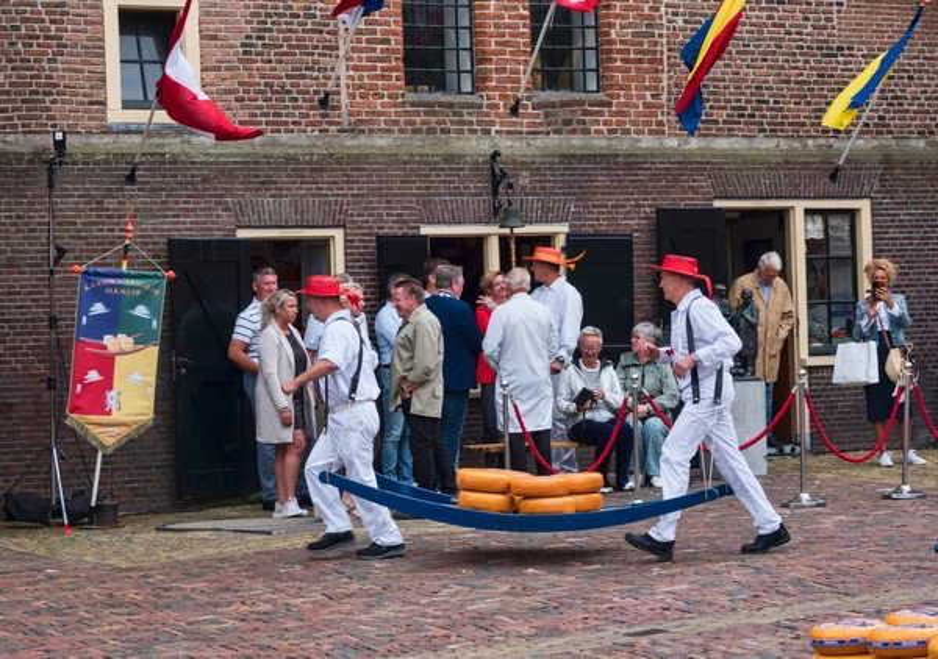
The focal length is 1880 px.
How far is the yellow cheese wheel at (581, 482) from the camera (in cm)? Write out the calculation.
Endpoints: (562, 477), (601, 475)
Actual size ≈ 26.5 cm
Size in pixels = √((601 − 562)² + (477 − 475)²) = 39 px
Distance from the camera = focal length × actual size / size in pixels = 1880 × 26.5 / 39 = 1277.4 cm
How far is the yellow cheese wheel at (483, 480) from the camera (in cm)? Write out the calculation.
Endpoints: (455, 478), (510, 480)
Actual size ≈ 37.1 cm
Size in pixels = √((510 − 455)² + (480 − 478)²) = 55 px
Distance from the camera = focal length × actual size / size in pixels = 1880 × 37.1 / 55 = 1268.1 cm
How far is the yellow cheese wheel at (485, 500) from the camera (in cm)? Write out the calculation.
Endpoints: (457, 499), (514, 504)
Actual size ≈ 38.7 cm
Size in pixels = √((514 − 457)² + (504 − 499)²) = 57 px
Distance from the camera = focal length × actual size / size in pixels = 1880 × 38.7 / 57 = 1276.4 cm
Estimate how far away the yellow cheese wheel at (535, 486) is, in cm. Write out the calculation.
Endpoints: (509, 487), (569, 486)
Actual size ≈ 40.1 cm
Size in pixels = √((569 − 509)² + (487 − 486)²) = 60 px
Distance from the camera = focal length × actual size / size in pixels = 1880 × 40.1 / 60 = 1256.5 cm
